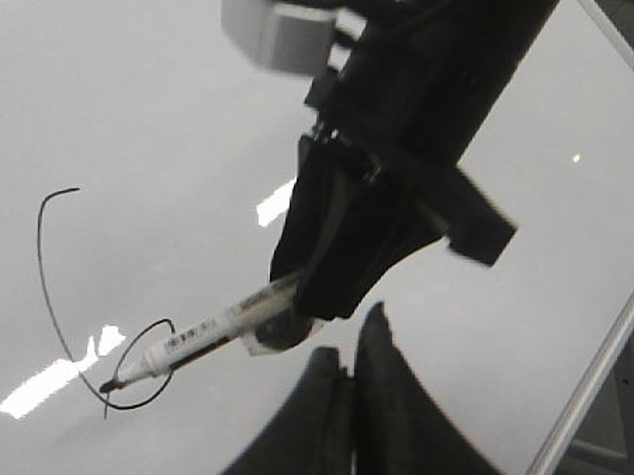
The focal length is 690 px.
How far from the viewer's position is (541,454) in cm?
49.0

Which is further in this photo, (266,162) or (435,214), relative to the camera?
(266,162)

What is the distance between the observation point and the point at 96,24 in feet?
1.480

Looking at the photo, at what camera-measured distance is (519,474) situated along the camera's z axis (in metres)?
0.476

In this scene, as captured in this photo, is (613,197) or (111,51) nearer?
(111,51)

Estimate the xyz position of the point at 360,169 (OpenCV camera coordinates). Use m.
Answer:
(0.017, -0.027, 0.273)

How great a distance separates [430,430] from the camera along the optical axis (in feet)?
0.283

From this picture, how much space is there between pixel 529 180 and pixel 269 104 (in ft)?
0.781

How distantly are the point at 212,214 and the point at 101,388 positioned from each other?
0.129m

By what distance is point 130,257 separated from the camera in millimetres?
409

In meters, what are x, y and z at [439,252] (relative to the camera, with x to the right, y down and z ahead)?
(0.091, 0.011, 0.510)

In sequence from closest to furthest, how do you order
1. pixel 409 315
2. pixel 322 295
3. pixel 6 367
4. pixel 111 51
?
pixel 322 295
pixel 6 367
pixel 111 51
pixel 409 315

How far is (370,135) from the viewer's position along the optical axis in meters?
0.264

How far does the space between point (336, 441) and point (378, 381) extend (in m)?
0.014

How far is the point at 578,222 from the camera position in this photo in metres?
0.591

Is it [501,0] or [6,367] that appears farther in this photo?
[6,367]

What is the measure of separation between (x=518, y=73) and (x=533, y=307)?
0.226 meters

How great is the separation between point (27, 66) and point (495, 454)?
15.33 inches

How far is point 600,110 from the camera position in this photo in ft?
2.181

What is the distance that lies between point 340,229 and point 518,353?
28.6 cm

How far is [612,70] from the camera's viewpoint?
0.698 metres

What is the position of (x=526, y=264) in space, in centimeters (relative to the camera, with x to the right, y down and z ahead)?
(16.8, 2.2, 54.5)

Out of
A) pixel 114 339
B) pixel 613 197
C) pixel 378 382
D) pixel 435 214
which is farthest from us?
pixel 613 197
